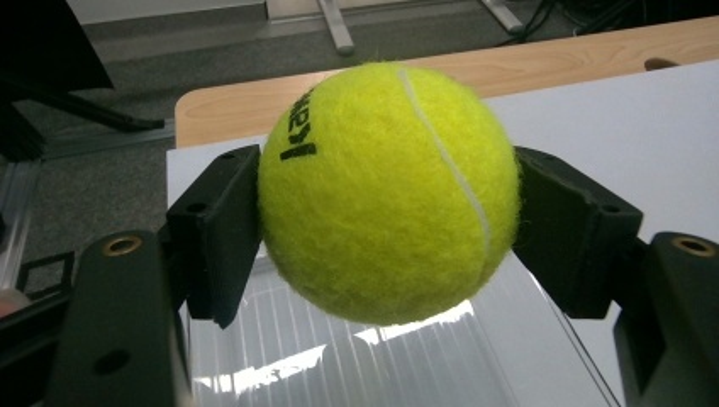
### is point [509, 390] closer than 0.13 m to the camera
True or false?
false

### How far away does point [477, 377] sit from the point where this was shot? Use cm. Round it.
21 cm

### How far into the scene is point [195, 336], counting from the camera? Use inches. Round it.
8 in

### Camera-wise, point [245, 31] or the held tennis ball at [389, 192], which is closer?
the held tennis ball at [389, 192]

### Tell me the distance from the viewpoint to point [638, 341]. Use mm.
69 mm

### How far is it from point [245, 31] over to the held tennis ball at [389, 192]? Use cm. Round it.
178 cm

